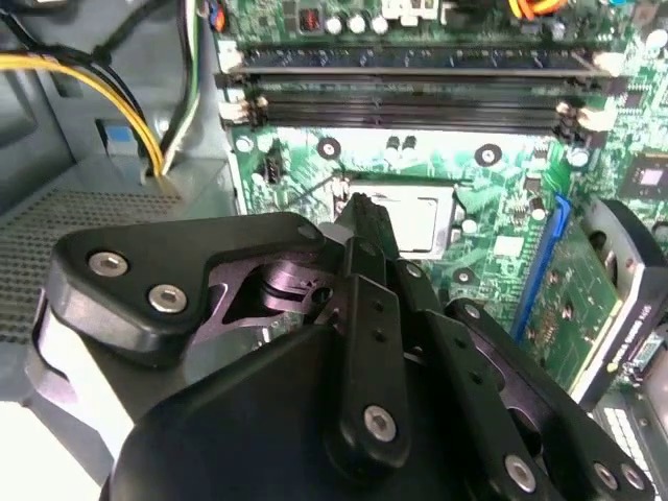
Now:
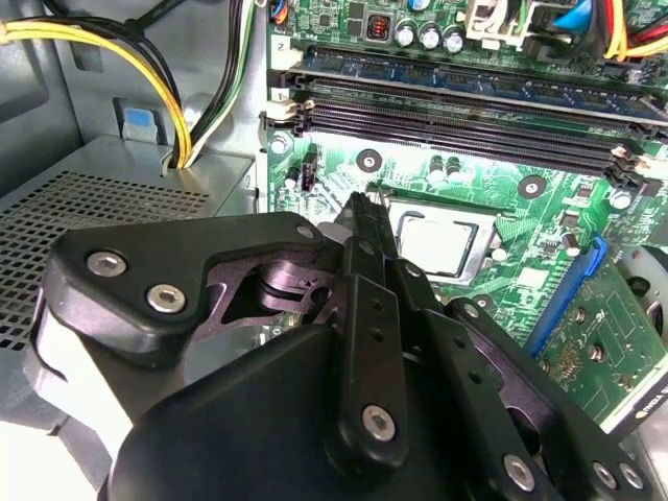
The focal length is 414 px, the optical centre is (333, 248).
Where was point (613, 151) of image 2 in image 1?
[558, 109]
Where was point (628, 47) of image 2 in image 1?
[530, 3]
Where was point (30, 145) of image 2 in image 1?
[26, 170]
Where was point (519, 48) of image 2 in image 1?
[443, 21]
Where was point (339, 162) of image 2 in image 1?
[302, 153]
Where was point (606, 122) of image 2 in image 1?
[544, 81]
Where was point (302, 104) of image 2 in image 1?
[253, 102]
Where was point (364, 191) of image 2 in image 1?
[329, 178]
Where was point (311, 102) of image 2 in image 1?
[263, 99]
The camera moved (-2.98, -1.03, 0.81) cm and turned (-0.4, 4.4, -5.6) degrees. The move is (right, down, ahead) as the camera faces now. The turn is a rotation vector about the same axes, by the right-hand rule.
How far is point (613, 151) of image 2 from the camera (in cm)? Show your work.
Same point in image 1: (558, 109)
Lens distortion: small
With the camera's turn undone = (558, 109) rotated by (0.4, -4.4, 5.6) degrees = (531, 132)
Disparity in x = 531 - 613 = -82 px
Pixels from centre = 531 - 333 = 198 px
Depth = (focal length * move right - pixels from centre * move ahead) / disparity = (414 * (-2.98) - 198 * 0.81) / (-82) = (-1233.72 - 160.38) / (-82) = -1394.1 / (-82) = 17.0 cm
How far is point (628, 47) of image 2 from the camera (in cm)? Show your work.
Same point in image 1: (530, 3)
Lens distortion: small
With the camera's turn undone = (530, 3) rotated by (0.4, -4.4, 5.6) degrees = (515, 26)
Disparity in x = 515 - 628 = -113 px
Pixels from centre = 515 - 333 = 182 px
Depth = (focal length * move right - pixels from centre * move ahead) / disparity = (414 * (-2.98) - 182 * 0.81) / (-113) = (-1233.72 - 147.42) / (-113) = -1381.14 / (-113) = 12.2 cm
